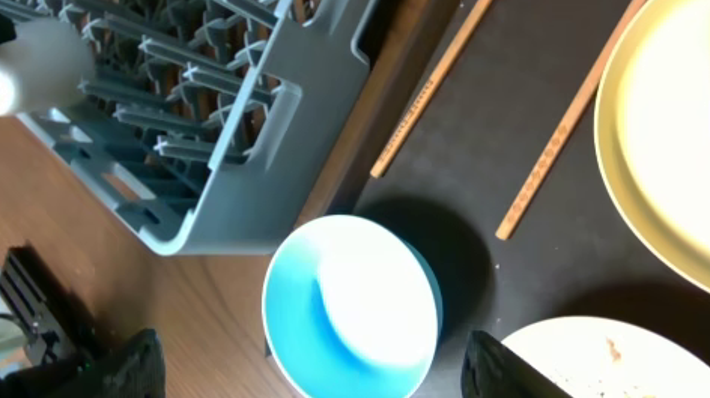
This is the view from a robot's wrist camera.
Identify whether the end effector should move up or down in the wrist image to point at the light blue bowl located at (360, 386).
(A) up
(B) down
(B)
How far from the tips of my gripper is the round yellow plate located at (694, 104)?
(A) 11.7 centimetres
(B) 7.9 centimetres
(C) 17.2 centimetres
(D) 25.5 centimetres
(D)
How far is it, along the gripper's heading, from the fingertips to the light blue bowl?
(A) 30.7 centimetres
(B) 59.1 centimetres
(C) 16.0 centimetres
(D) 113.6 centimetres
(C)
Compute the lateral displacement of the light blue bowl from the center of the fingertips.
(A) right: 3.3 centimetres
(B) left: 3.3 centimetres
(A)
